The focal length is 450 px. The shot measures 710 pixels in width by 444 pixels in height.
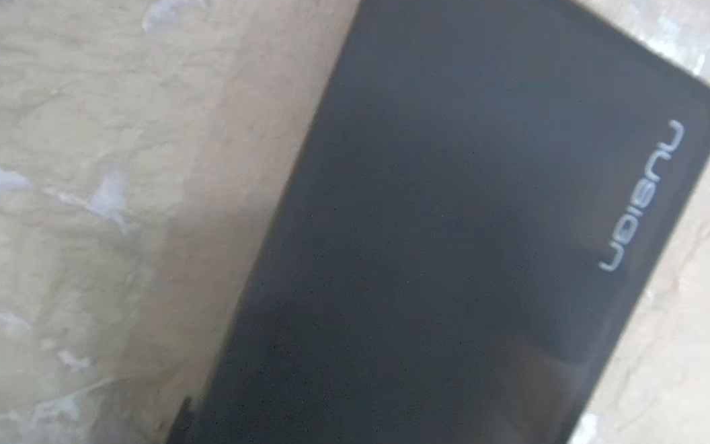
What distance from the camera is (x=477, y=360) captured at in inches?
3.16

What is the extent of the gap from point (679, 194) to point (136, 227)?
0.347 feet

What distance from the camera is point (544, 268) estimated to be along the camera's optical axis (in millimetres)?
80

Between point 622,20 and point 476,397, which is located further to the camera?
point 622,20

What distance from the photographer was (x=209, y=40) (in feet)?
0.300

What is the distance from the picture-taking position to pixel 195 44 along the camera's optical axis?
0.299 feet

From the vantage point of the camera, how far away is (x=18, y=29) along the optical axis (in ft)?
0.284

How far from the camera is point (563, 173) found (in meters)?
0.080

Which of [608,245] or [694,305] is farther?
[694,305]

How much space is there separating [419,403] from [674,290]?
7.9cm

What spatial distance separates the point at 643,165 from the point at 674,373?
0.068m

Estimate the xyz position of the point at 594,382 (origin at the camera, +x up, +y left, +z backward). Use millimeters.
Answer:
(-28, -45, -84)

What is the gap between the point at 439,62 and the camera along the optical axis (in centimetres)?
7.6

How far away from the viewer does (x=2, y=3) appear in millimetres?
86

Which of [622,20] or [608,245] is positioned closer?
[608,245]

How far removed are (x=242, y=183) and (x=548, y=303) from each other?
6.4cm

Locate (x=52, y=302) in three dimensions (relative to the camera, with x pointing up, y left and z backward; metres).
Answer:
(-0.016, 0.063, -0.094)

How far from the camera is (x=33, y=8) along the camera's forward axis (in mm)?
87

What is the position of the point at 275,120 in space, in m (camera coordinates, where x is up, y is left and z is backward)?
(0.020, 0.017, -0.095)

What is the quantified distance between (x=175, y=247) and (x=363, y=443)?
0.175ft
